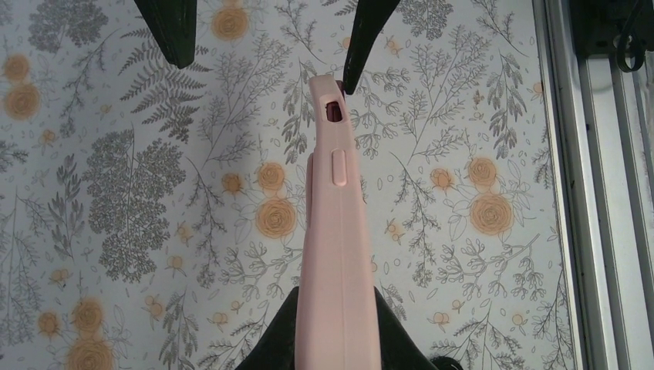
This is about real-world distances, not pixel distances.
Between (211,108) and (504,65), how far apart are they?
0.301 meters

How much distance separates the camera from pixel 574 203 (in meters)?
0.309

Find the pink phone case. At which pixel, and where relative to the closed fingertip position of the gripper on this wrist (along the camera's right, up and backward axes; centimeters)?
(340,232), offset (0.1, 2.4, 2.3)

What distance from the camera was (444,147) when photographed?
0.324 meters

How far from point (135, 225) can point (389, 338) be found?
335mm

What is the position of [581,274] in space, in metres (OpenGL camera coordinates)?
(0.229, -0.082, -0.299)

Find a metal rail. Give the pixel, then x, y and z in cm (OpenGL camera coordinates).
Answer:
(602,193), at (25.6, -0.9, -30.8)

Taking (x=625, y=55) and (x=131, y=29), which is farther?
(x=131, y=29)

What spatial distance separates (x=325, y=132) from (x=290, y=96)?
0.814 ft

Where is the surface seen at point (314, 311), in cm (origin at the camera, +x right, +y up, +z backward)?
(-0.3, -2.3, -6.1)

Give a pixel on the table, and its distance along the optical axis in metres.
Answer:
[116,193], 0.334 metres

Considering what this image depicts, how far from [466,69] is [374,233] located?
19.0 centimetres

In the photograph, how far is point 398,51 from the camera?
1.120ft

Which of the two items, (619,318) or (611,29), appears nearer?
(619,318)

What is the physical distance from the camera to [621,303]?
0.293m

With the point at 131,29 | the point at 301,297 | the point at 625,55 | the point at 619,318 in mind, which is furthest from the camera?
the point at 131,29

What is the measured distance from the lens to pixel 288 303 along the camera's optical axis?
78mm

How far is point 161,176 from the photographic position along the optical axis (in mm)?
334

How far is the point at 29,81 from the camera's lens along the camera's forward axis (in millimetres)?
358

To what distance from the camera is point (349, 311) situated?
60mm
